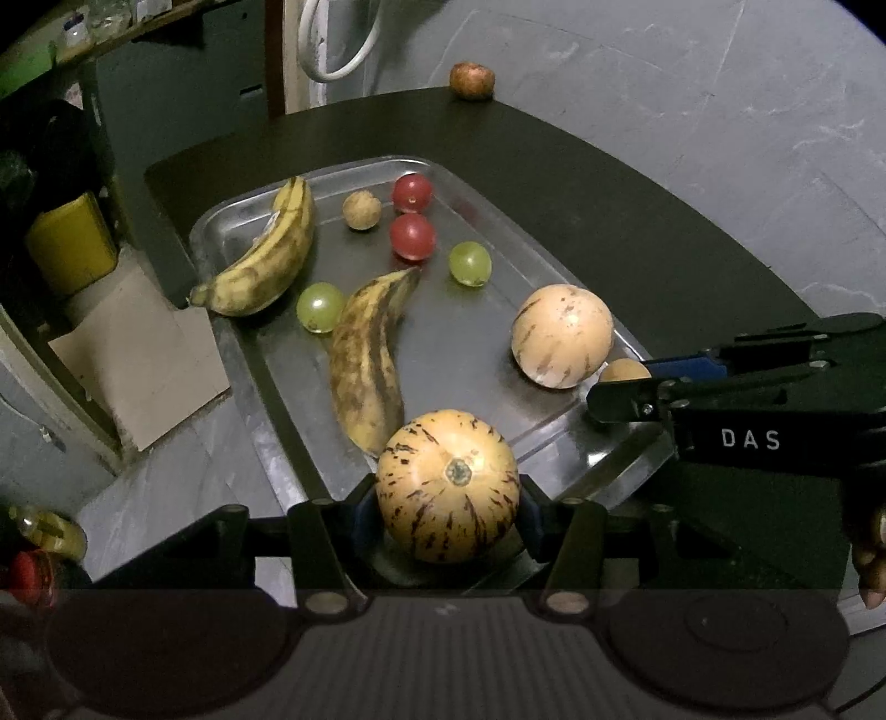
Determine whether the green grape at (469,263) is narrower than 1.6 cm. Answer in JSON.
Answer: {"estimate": false}
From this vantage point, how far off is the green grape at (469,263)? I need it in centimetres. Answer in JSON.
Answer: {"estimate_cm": 23.9}
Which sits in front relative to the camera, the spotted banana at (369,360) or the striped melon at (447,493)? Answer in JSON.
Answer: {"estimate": "striped melon"}
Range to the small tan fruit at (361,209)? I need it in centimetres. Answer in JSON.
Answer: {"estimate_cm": 25.2}
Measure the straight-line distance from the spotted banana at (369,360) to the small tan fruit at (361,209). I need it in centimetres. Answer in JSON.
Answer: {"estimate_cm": 13.6}
